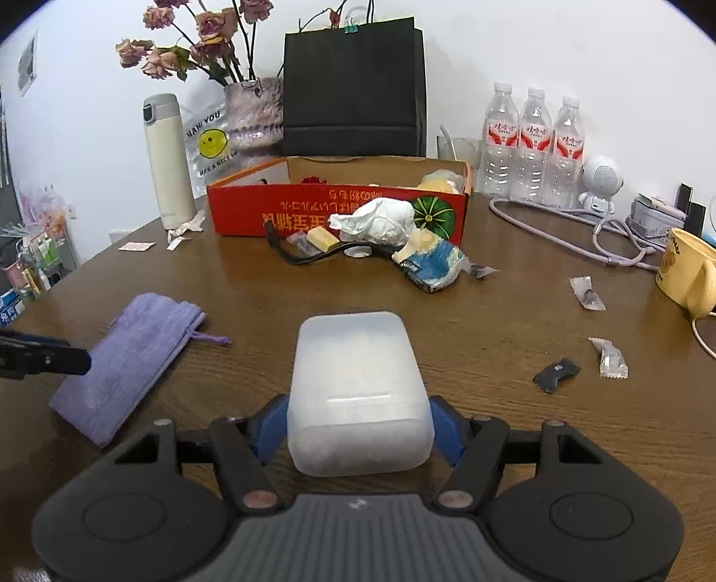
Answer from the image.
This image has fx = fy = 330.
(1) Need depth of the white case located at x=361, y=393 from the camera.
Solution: 0.120 m
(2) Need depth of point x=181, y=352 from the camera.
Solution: 0.234 m
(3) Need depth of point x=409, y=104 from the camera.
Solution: 0.450 m
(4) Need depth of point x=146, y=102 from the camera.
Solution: 0.348 m
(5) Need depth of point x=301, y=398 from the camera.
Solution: 0.118 m
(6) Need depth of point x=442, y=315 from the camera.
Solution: 0.264 m
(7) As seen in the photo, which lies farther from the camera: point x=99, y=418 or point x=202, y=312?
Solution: point x=202, y=312
